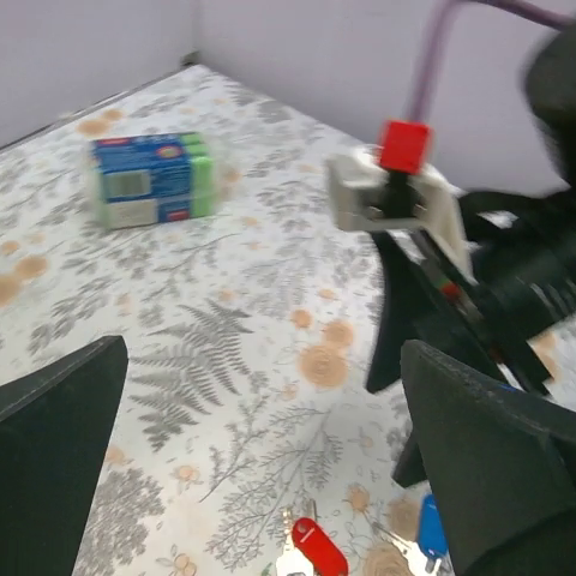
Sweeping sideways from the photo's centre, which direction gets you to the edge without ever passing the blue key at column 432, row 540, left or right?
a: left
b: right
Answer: a
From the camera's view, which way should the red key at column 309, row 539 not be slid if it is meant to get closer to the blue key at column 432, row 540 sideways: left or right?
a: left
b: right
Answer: a
